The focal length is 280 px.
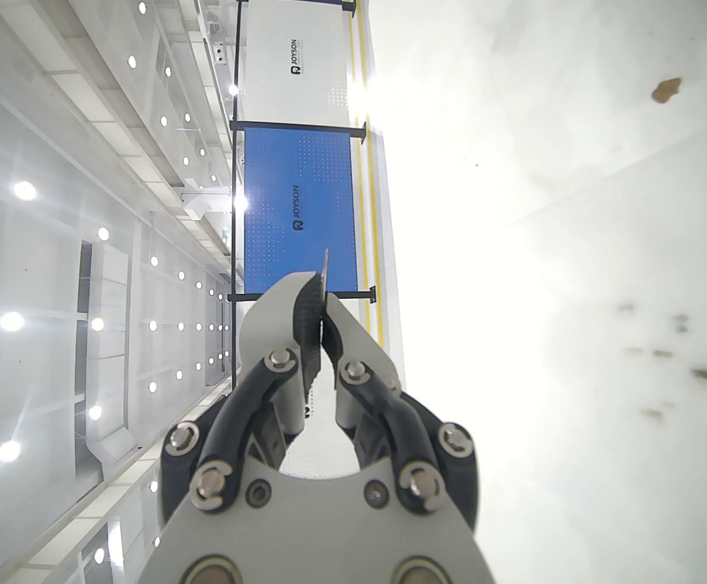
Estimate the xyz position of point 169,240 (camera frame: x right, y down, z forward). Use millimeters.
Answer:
(-3905, -1096, 5548)

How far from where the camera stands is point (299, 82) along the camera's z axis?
7.779ft

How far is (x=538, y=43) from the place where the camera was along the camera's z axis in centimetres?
20.8

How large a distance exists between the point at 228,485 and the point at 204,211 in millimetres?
7030

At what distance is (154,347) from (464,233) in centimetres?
609.1

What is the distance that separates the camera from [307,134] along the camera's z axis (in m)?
2.337

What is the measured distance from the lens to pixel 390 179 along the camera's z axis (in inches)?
18.82

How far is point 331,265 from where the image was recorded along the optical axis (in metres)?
2.277

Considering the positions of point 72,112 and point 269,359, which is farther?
point 72,112

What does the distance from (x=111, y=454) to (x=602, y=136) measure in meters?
5.458

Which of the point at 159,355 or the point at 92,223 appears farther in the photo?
the point at 159,355

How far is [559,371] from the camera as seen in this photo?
19.9cm

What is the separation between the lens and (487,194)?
268mm

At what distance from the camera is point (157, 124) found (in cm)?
481.9

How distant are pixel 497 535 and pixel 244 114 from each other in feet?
9.162

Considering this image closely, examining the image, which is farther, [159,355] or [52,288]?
[159,355]

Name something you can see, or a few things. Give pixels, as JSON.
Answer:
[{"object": "thin key", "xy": [326, 265]}]

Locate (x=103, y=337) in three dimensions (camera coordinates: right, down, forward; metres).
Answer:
(-3.751, 0.679, 3.725)
